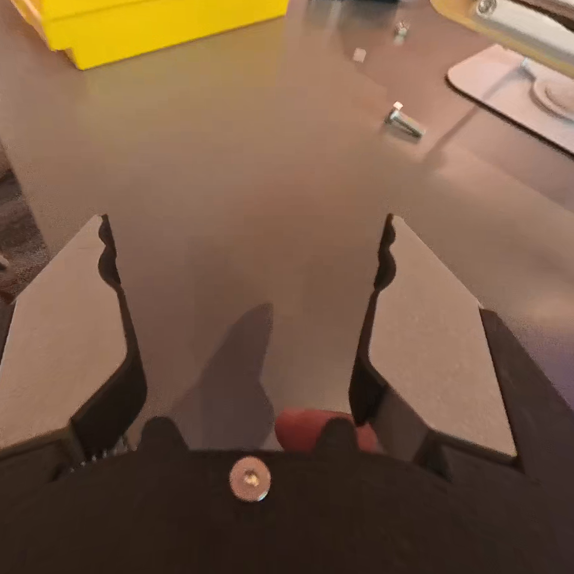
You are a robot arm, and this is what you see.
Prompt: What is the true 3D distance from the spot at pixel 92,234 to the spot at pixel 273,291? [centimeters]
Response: around 13.5 cm

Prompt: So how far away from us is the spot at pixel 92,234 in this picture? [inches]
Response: around 4.1 in

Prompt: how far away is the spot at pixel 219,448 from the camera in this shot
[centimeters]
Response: around 18.3 cm

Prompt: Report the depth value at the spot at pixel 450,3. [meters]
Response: around 0.288 m

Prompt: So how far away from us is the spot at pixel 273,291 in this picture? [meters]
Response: around 0.226 m

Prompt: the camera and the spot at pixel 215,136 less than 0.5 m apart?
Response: yes

